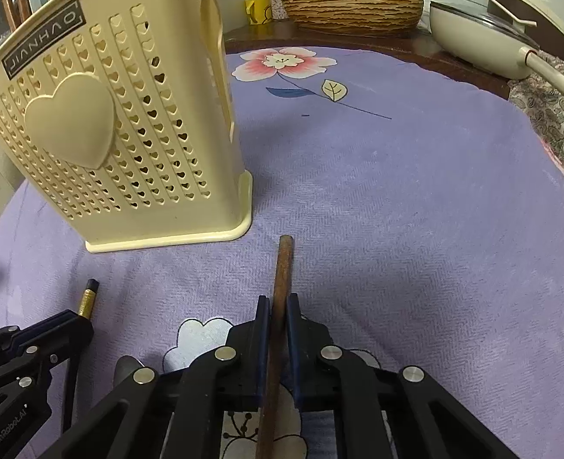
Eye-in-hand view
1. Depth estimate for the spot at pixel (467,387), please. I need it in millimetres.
About 86 millimetres
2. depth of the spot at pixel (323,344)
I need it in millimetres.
About 85 millimetres
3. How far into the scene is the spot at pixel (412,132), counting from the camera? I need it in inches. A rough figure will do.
About 8 inches
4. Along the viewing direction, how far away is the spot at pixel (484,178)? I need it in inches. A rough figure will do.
About 6 inches
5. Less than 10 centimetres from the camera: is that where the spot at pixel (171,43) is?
Yes
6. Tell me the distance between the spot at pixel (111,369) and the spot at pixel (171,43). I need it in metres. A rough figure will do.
About 0.16 metres
